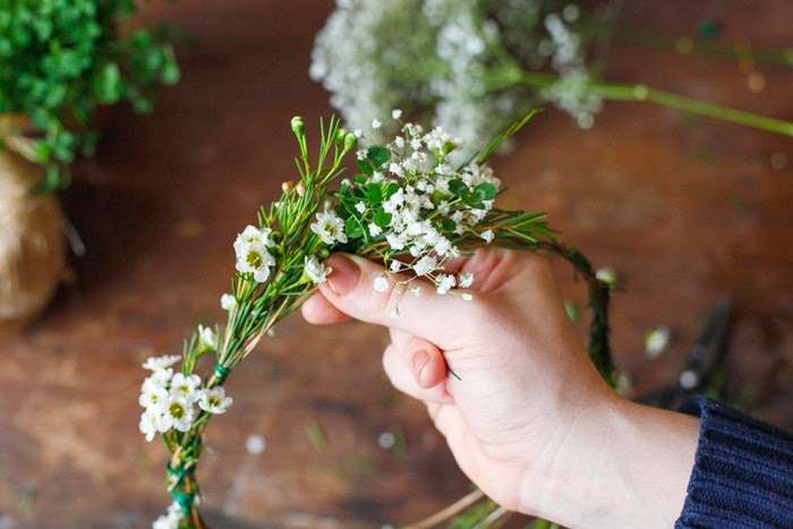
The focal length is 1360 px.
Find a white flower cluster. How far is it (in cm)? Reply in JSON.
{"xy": [418, 206], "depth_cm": 55.6}
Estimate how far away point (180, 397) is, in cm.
58.4
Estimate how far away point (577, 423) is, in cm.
63.7
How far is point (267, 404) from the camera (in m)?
0.820
